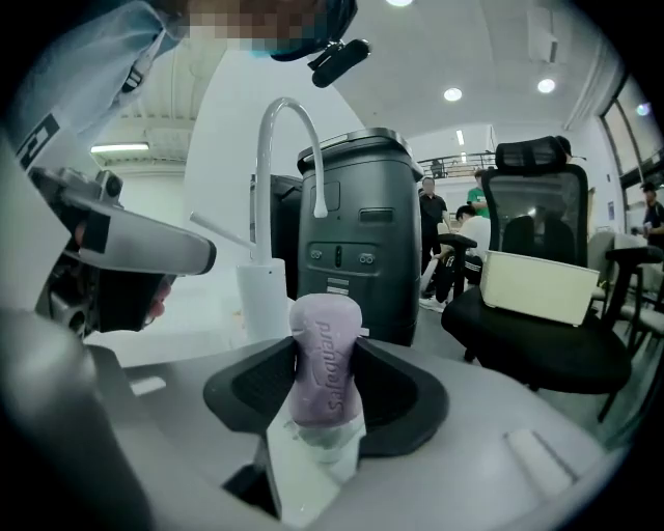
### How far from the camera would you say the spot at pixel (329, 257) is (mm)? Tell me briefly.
Depth: 621 mm.

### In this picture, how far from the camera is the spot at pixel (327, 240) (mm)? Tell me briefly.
620 mm or so.

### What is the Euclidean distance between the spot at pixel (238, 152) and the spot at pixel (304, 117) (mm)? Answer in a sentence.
That's roughly 427 mm.

